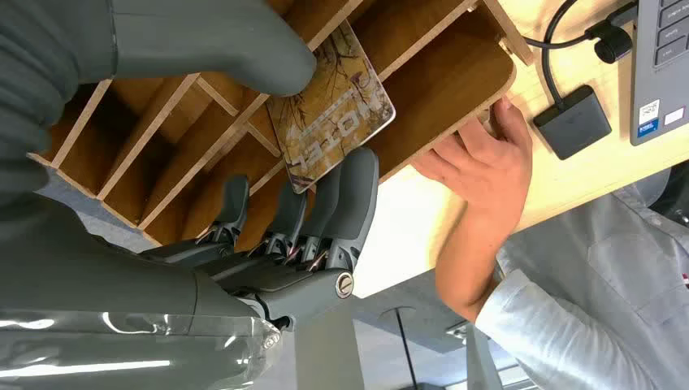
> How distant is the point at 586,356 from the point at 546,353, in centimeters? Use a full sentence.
Between the point at 546,353 and the point at 586,356, the distance is 4.0 centimeters.
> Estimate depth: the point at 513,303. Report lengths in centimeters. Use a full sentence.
Measured from the camera, the point at 513,303 is 38.6 centimeters away.
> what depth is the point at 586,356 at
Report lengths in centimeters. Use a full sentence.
Seen from the camera, the point at 586,356 lies at a depth of 37.4 centimeters.
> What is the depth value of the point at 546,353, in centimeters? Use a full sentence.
Along the camera's viewing axis, the point at 546,353 is 38.2 centimeters out.
